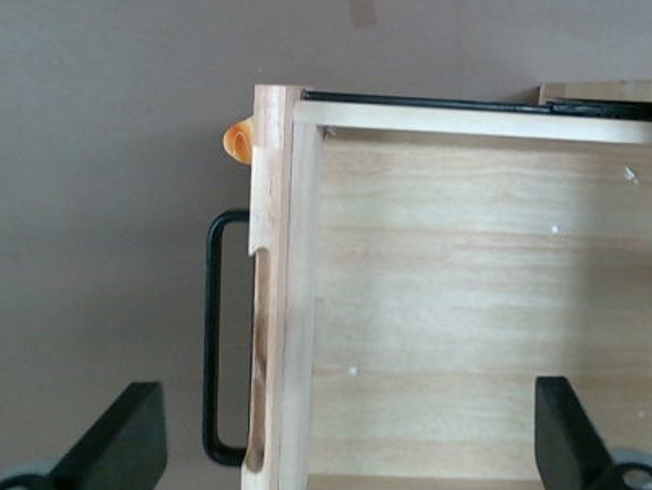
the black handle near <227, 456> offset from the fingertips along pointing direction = 21 centimetres
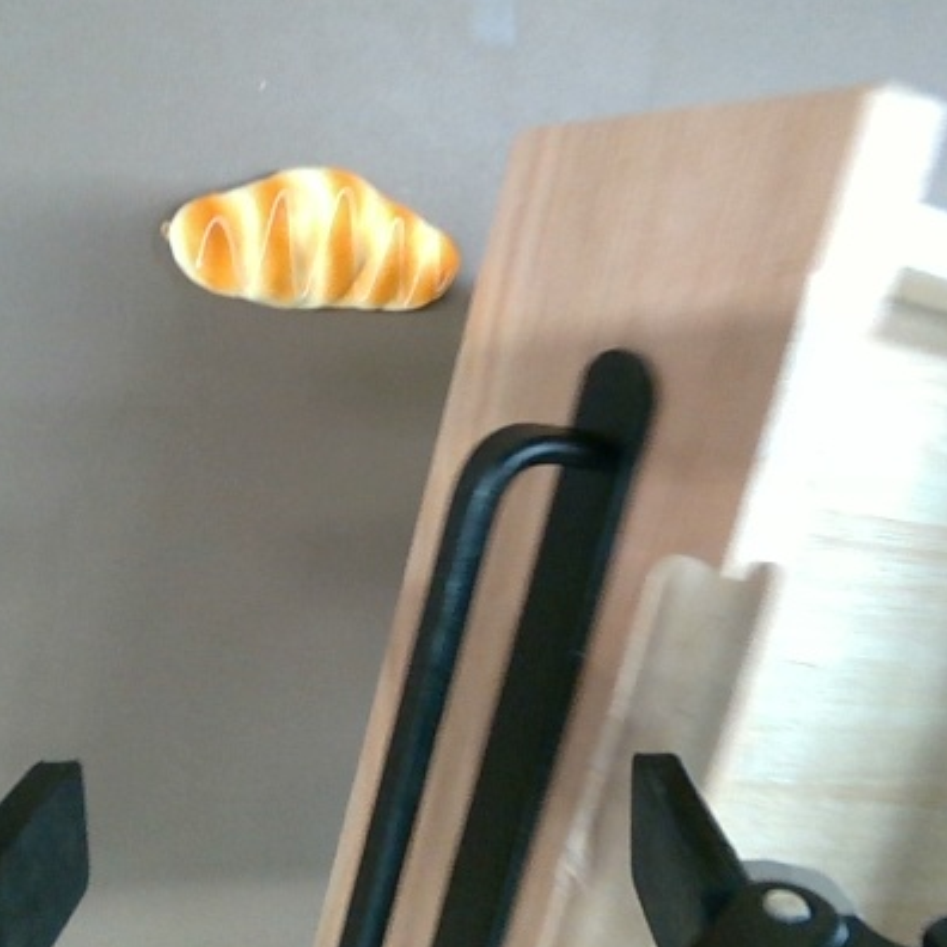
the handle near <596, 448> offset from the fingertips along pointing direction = 5 centimetres
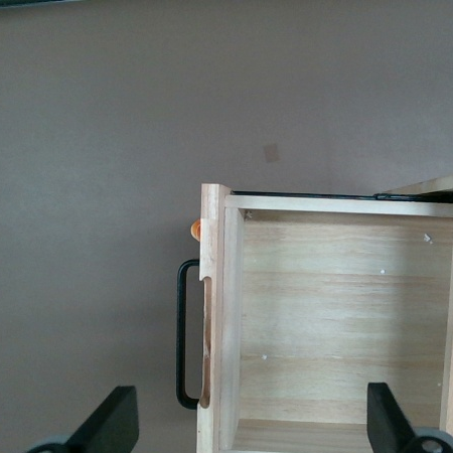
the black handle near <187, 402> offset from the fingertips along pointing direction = 24 centimetres
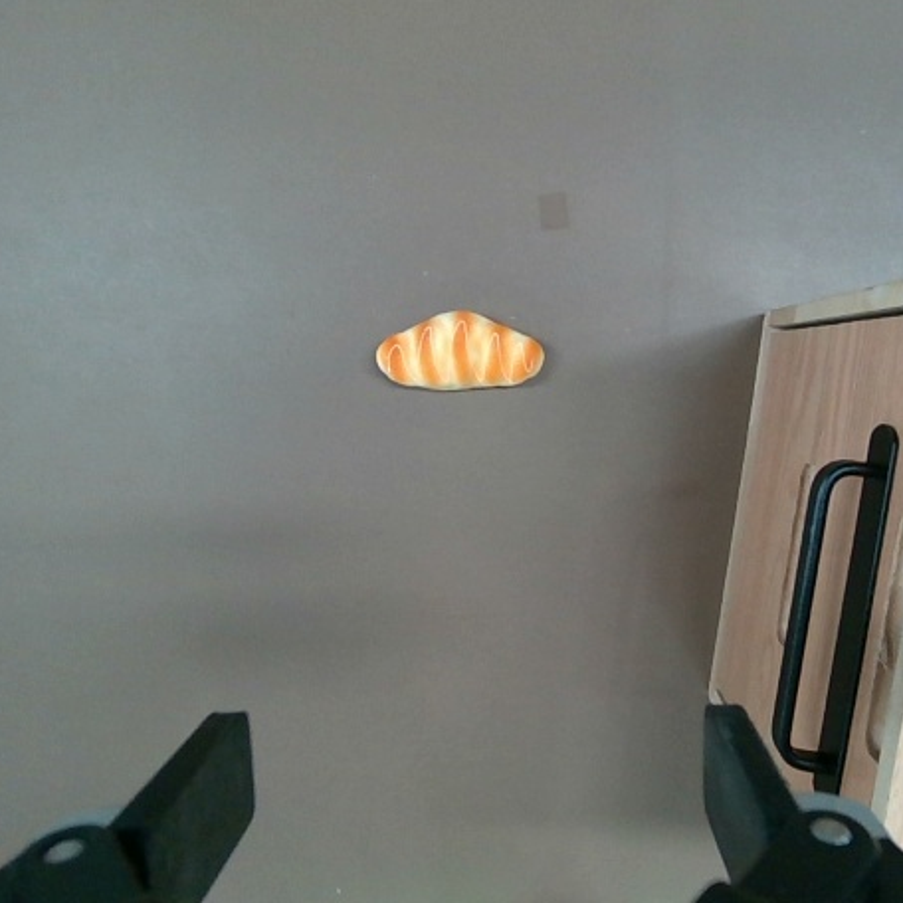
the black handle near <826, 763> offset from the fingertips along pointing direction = 22 centimetres
